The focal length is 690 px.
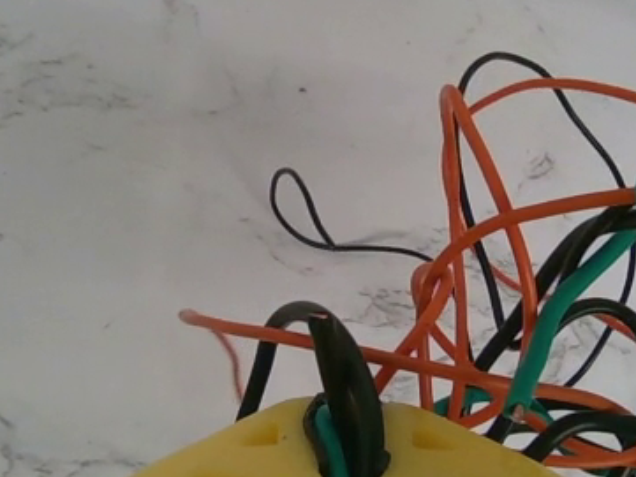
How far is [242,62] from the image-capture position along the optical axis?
0.779 ft

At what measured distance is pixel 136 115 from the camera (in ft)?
0.74

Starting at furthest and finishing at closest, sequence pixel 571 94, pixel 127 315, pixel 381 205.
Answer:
pixel 571 94, pixel 381 205, pixel 127 315

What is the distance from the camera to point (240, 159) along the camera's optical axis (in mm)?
233

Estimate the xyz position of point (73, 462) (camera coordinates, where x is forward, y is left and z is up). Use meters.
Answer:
(0.210, 0.074, -0.067)

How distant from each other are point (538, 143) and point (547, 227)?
3.3cm

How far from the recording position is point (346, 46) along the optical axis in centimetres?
24.7

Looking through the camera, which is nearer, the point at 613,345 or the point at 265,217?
the point at 265,217

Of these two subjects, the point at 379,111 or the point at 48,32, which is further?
the point at 379,111

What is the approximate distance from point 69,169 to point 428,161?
12.3 centimetres

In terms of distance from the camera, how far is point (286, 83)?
0.24 m

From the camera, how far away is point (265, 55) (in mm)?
240

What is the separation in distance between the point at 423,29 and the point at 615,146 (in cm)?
9.1

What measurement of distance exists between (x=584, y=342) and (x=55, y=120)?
0.663ft

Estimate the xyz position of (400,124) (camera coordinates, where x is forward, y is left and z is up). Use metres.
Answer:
(0.249, -0.030, 0.042)

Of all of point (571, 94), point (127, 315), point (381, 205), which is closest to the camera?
point (127, 315)

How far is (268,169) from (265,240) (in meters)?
0.02

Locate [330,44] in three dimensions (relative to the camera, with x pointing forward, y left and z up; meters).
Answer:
(0.246, -0.005, 0.070)

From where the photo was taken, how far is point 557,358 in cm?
25.2

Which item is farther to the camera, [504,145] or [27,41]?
[504,145]

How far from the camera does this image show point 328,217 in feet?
0.78

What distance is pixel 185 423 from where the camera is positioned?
0.22 m

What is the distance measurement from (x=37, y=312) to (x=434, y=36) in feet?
0.55
